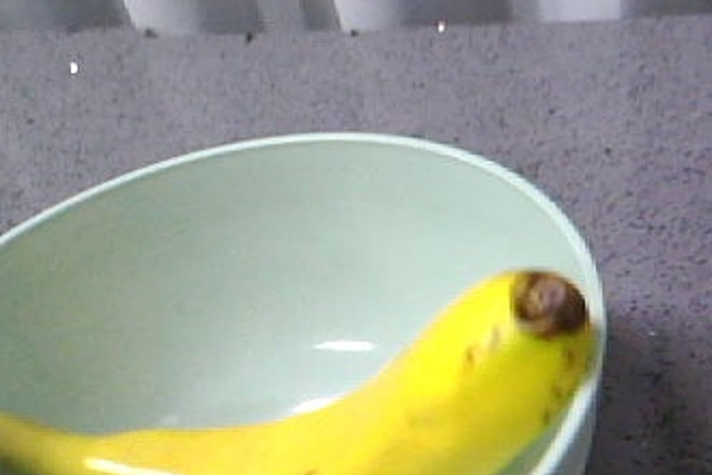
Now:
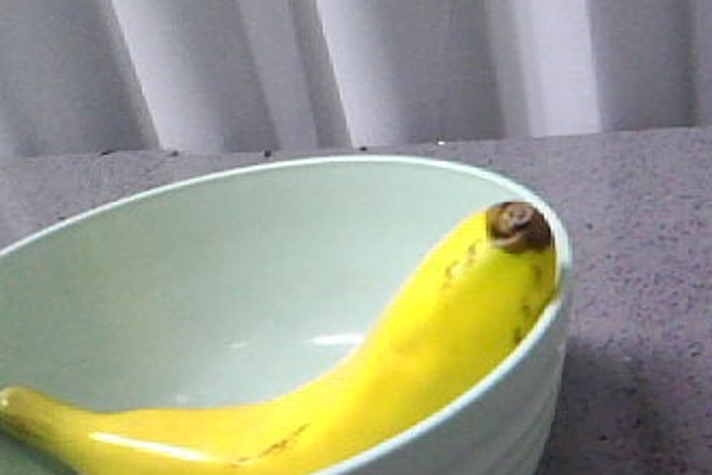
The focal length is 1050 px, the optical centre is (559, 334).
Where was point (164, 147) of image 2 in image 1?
[136, 24]
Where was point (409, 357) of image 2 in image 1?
[425, 427]
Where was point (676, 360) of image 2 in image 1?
[705, 337]
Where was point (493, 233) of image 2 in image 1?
[520, 313]
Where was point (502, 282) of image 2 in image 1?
[529, 367]
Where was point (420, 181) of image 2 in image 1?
[428, 167]
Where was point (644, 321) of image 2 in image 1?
[669, 283]
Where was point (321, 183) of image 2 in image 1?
[316, 161]
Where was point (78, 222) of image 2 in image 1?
[46, 219]
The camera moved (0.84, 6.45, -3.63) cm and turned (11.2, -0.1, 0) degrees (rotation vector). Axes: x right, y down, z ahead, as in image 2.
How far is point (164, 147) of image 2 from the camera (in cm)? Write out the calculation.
Same point in image 1: (136, 24)
Lens distortion: small
Corrected for the turn = (136, 24) rotated by (-11.2, 0.1, 0) degrees = (154, 238)
Shift in y = 238 - 147 = 91 px
Pixels from centre = 238 - 334 = -96 px
Depth = (focal length * move down - pixels from centre * move ahead) / shift = (1050 * 6.45 - (-96) * (-3.63)) / 91 = (6772.5 - 348.48) / 91 = 6424.02 / 91 = 70.6 cm
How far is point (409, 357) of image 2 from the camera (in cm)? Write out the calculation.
Same point in image 1: (425, 427)
Lens distortion: small
Corrected for the turn = (425, 427) rotated by (-11.2, 0.1, 0) degrees = (422, 640)
Shift in y = 640 - 357 = 283 px
Pixels from centre = 640 - 334 = 306 px
Depth = (focal length * move down - pixels from centre * move ahead) / shift = (1050 * 6.45 - 306 * (-3.63)) / 283 = (6772.5 - (-1110.78)) / 283 = 7883.28 / 283 = 27.9 cm
